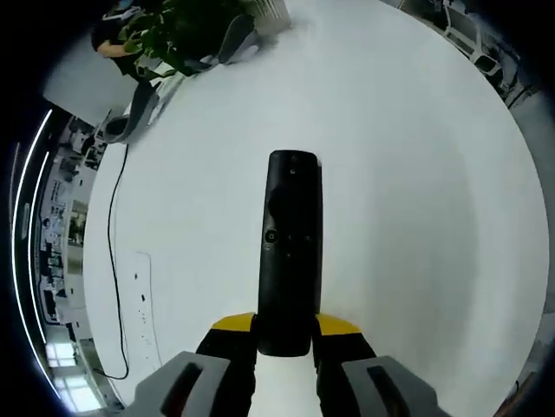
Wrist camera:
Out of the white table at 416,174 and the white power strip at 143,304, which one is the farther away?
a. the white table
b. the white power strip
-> b. the white power strip
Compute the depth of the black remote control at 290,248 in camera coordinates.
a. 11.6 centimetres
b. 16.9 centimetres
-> a. 11.6 centimetres
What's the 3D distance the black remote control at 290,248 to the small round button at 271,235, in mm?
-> 14 millimetres.
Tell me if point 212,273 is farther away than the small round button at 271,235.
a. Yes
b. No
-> a. Yes
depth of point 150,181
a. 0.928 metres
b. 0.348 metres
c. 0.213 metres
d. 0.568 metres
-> c. 0.213 metres
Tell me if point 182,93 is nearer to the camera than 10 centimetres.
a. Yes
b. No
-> b. No
